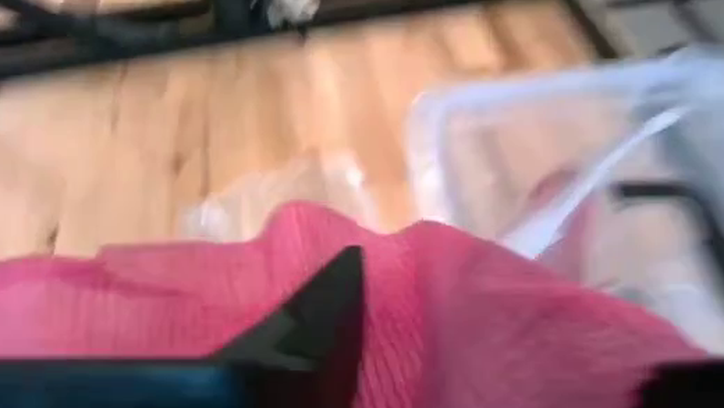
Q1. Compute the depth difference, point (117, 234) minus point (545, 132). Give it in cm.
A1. ~16.2 centimeters

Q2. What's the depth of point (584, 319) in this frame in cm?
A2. ~6.9 centimeters

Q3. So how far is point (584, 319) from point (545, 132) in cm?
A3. ~17.3 centimeters

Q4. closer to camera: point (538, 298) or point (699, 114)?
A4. point (538, 298)

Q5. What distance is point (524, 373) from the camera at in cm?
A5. ~7.7 centimeters

